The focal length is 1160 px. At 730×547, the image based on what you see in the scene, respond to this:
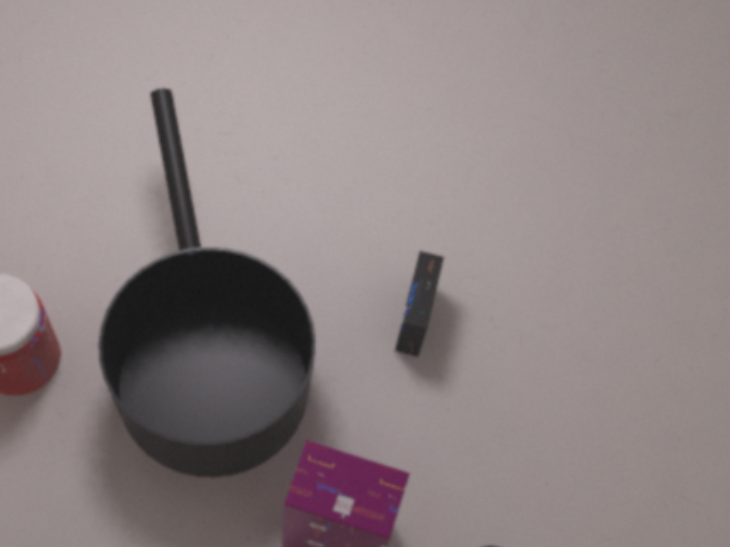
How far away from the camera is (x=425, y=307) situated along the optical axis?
1.162 meters

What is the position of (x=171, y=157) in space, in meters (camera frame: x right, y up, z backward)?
(-0.188, 0.112, -1.148)

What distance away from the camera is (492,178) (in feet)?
4.337

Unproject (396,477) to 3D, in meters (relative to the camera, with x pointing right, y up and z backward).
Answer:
(0.027, -0.176, -0.988)

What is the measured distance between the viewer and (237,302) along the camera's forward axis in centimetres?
122.2

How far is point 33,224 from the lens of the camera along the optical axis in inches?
49.31

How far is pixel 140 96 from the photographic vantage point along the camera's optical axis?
1.333 m

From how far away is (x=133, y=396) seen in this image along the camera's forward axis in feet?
3.843

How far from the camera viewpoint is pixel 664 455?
46.84 inches

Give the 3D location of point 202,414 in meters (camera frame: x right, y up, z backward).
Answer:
(-0.164, -0.143, -1.168)

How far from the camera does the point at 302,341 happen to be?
45.98 inches

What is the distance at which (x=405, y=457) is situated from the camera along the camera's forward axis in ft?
3.833
